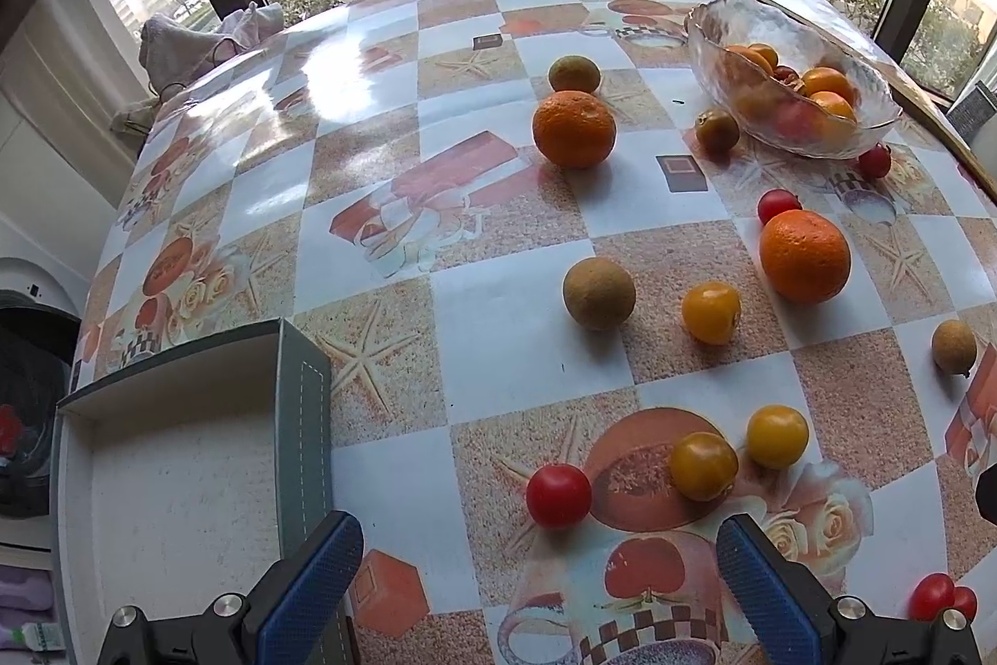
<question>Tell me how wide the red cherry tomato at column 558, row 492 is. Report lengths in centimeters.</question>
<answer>Maybe 2.0 centimeters.</answer>
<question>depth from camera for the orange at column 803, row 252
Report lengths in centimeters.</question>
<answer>Approximately 12.4 centimeters.</answer>
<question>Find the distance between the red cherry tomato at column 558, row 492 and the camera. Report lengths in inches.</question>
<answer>The red cherry tomato at column 558, row 492 sits about 4.7 inches away.</answer>
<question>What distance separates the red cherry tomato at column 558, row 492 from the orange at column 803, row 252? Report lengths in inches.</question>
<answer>My estimate is 4.7 inches.</answer>
